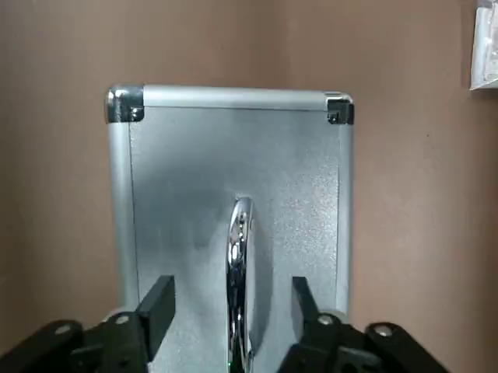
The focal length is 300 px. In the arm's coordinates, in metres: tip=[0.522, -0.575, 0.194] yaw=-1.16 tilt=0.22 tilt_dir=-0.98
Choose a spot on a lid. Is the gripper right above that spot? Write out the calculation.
Lid: at (187, 179)
Where the gripper would land: (234, 287)
Error right in the picture ≈ -0.022 m
Error up in the picture ≈ 0.055 m
Picture right, in the arm's axes = (cos(yaw), sin(yaw)) = (cos(-1.16), sin(-1.16)) = (0.399, -0.917)
Picture up, in the arm's axes = (-sin(yaw), cos(yaw)) = (0.917, 0.399)
Move = error right * picture right + error up * picture up = -0.022 * (0.399, -0.917) + 0.055 * (0.917, 0.399) = (0.042, 0.042) m
Target = tip + move = (0.522, -0.575) + (0.042, 0.042) = (0.564, -0.533) m
Length of the move = sqrt(0.042^2 + 0.042^2) = 0.059 m
Lined up (within 0.02 m)? 0.059 >= 0.02, so no
